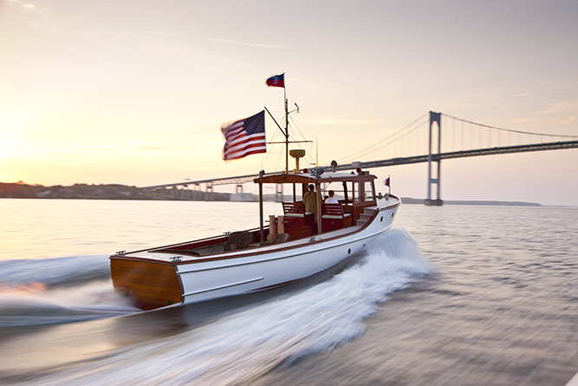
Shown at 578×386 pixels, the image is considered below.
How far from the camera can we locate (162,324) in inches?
221

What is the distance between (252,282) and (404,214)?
43629mm

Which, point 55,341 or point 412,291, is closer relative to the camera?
point 55,341

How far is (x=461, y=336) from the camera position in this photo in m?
5.15

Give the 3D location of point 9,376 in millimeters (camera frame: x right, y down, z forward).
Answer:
(-3191, 2085, 4082)

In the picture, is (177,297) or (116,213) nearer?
(177,297)

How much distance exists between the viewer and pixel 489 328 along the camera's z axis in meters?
5.48

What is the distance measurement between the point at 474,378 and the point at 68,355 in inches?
195

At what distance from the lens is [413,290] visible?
766 centimetres

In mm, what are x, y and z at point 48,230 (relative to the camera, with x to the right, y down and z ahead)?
(-14602, 2259, 21703)

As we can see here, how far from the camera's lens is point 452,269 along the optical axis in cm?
1041

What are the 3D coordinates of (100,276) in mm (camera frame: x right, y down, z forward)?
(-4827, 2126, 9148)

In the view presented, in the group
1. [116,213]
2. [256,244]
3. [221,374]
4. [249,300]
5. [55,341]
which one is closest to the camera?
[221,374]

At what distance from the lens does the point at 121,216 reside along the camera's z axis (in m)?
36.8

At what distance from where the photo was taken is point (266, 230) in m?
9.29

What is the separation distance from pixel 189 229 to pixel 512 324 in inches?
848

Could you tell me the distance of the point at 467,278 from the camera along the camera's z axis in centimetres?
909

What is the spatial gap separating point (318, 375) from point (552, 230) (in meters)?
27.8

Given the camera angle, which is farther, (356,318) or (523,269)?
(523,269)

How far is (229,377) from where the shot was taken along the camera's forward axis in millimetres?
3996

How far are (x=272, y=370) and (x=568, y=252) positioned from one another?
15.0 metres

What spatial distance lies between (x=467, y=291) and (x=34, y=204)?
89350 millimetres

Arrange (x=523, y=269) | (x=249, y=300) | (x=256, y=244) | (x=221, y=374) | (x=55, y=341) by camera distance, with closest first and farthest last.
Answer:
1. (x=221, y=374)
2. (x=55, y=341)
3. (x=249, y=300)
4. (x=256, y=244)
5. (x=523, y=269)
